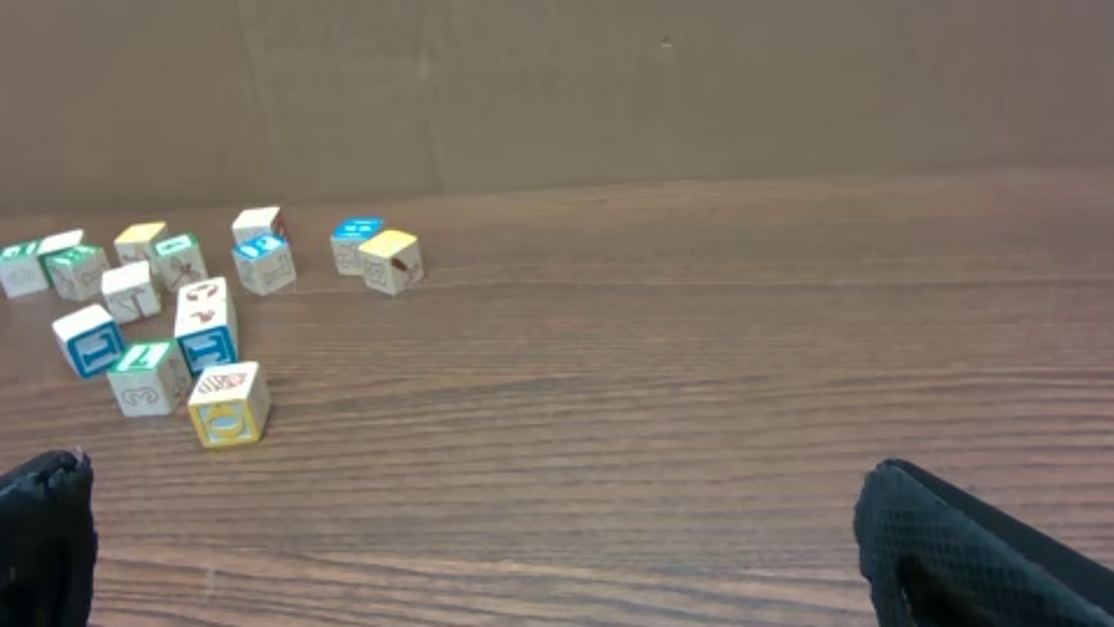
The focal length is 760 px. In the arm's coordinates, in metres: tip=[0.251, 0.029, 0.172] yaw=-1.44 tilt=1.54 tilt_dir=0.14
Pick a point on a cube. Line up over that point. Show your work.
Cube: at (147, 376)
Where the gripper would land: below the picture
Error right in the picture ≈ -0.213 m
Error up in the picture ≈ 0.258 m
Picture right, in the arm's axes = (cos(yaw), sin(yaw)) = (cos(-1.44), sin(-1.44)) = (0.130, -0.991)
Picture up, in the arm's axes = (-sin(yaw), cos(yaw)) = (0.991, 0.130)
Move = error right × picture right + error up × picture up = -0.213 × (0.130, -0.991) + 0.258 × (0.991, 0.130) = (0.228, 0.245) m
New position = tip + move = (0.251, 0.029) + (0.228, 0.245) = (0.479, 0.274) m
Distance to move = √(0.228² + 0.245²) = 0.335 m
Lined up to begin with (within 0.02 m)? 0.335 ≥ 0.02, so no
